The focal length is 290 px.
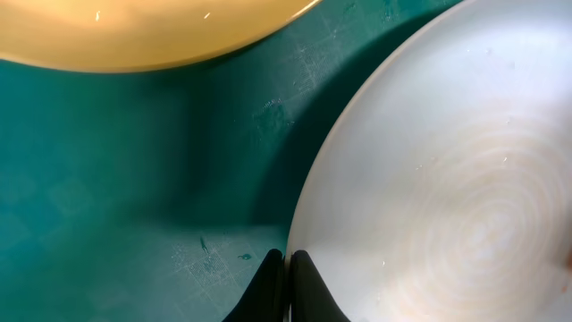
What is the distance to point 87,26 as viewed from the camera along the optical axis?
8.5cm

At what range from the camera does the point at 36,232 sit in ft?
0.33

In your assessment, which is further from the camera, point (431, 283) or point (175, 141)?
point (431, 283)

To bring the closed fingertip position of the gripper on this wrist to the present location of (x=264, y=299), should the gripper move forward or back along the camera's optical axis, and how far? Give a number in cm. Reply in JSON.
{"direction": "back", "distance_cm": 3.2}

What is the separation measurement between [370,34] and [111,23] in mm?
84

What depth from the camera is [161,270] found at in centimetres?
11.0

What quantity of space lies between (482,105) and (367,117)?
0.04 m

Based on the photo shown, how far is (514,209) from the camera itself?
0.12m

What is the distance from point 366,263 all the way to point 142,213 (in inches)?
3.39

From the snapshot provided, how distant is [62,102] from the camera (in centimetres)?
9.2

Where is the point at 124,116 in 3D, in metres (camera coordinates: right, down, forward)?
(-0.054, -0.015, 0.096)

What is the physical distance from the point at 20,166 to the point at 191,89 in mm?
61

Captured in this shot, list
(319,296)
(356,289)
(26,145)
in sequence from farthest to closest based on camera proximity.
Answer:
(356,289) → (26,145) → (319,296)

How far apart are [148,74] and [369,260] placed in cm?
10.4

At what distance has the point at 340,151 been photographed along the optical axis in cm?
10.0

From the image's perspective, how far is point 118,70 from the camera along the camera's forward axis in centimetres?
9.0

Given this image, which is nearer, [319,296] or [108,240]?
[319,296]

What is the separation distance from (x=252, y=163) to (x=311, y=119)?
0.03 metres

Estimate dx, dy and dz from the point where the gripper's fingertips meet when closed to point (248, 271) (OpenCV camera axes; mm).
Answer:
(-15, 10, 20)

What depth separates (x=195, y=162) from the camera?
0.10 m

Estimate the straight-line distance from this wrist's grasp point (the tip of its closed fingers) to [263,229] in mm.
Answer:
21

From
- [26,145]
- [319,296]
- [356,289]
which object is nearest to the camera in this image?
[319,296]

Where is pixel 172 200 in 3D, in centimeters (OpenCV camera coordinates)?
(-4.1, 1.4, 10.5)

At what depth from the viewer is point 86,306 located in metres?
0.11

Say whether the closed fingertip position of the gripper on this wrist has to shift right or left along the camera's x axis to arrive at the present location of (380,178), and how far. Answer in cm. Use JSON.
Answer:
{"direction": "right", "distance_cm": 3.5}

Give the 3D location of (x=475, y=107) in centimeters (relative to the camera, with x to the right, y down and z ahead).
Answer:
(6.9, -2.0, 10.5)
